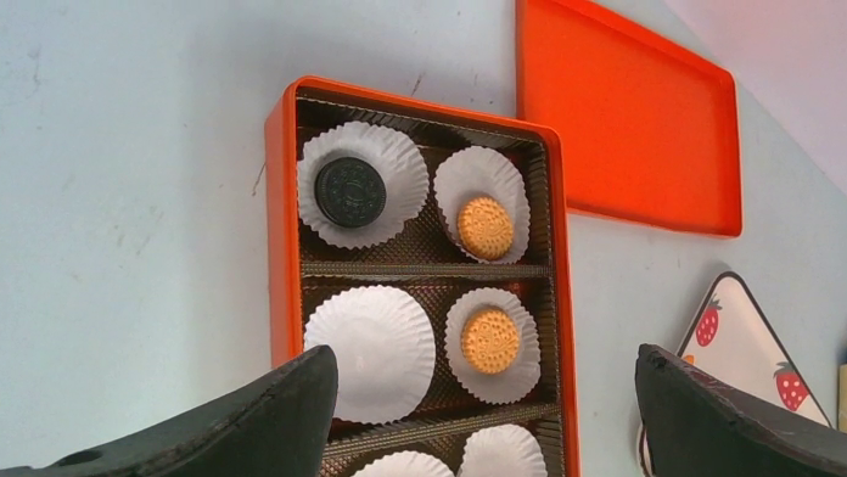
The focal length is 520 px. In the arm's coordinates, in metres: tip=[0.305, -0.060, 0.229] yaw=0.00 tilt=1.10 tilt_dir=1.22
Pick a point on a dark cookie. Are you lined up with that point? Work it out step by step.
Dark cookie: at (349, 183)
Where the gripper would land if lowered vertically: (290, 354)
Offset right in the image ≈ 0.029 m
Offset up in the image ≈ 0.111 m
Image right, in the arm's axes = (cos(yaw), sin(yaw)) = (cos(0.00), sin(0.00)) = (1.000, 0.000)
Image up, in the arm's axes = (-sin(yaw), cos(yaw)) = (0.000, 1.000)
Move = offset right × image right + offset up × image up = 0.029 × (1.000, 0.000) + 0.111 × (0.000, 1.000) = (0.029, 0.111) m
New position = tip + move = (0.305, -0.060) + (0.029, 0.111) = (0.334, 0.051) m
Distance to move = √(0.029² + 0.111²) = 0.115 m
Lined up (within 0.02 m)? 0.115 ≥ 0.02, so no
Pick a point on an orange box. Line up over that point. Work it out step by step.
Orange box: at (357, 97)
Where the gripper would land if lowered vertically: (290, 354)
Offset right in the image ≈ 0.020 m
Offset up in the image ≈ 0.154 m
Image right, in the arm's axes = (cos(yaw), sin(yaw)) = (cos(0.00), sin(0.00)) = (1.000, 0.000)
Image up, in the arm's axes = (-sin(yaw), cos(yaw)) = (0.000, 1.000)
Move = offset right × image right + offset up × image up = 0.020 × (1.000, 0.000) + 0.154 × (0.000, 1.000) = (0.020, 0.154) m
New position = tip + move = (0.305, -0.060) + (0.020, 0.154) = (0.325, 0.094) m
Distance to move = √(0.020² + 0.154²) = 0.155 m
Lined up to begin with (within 0.02 m)? 0.155 ≥ 0.02, so no
